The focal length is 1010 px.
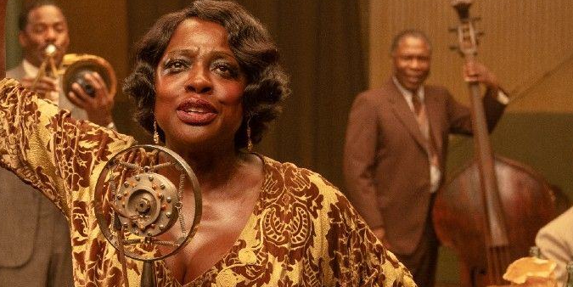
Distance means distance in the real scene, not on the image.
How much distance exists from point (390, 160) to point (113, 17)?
13.9ft

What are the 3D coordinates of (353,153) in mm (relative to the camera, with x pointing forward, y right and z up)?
(4817, 315, -46)

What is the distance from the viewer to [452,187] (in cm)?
450

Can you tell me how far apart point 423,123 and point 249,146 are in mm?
3239

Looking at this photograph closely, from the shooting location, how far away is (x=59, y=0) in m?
8.51

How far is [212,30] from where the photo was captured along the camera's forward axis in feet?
5.60

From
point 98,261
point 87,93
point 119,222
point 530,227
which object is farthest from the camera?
point 530,227

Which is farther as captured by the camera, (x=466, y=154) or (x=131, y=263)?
(x=466, y=154)

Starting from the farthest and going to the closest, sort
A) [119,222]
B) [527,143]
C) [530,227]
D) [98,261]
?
[527,143] → [530,227] → [98,261] → [119,222]

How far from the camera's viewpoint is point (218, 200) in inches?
67.2

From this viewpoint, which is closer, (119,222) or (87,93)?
(119,222)

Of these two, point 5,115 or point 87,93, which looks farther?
point 87,93

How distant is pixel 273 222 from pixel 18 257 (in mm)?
2017

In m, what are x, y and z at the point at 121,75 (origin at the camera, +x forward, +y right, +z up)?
(8.34, -1.37, 0.57)

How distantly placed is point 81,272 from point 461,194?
3019 mm

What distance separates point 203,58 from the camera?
5.48 feet

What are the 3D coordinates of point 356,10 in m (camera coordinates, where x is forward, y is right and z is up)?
(7.75, 0.53, 1.01)

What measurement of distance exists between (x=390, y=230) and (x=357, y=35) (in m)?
3.15

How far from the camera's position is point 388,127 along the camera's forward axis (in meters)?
4.83

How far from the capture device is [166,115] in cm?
167

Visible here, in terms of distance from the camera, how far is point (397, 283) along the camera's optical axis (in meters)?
1.80

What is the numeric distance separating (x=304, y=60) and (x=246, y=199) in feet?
20.6

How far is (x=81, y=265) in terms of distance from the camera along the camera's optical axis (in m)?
1.67
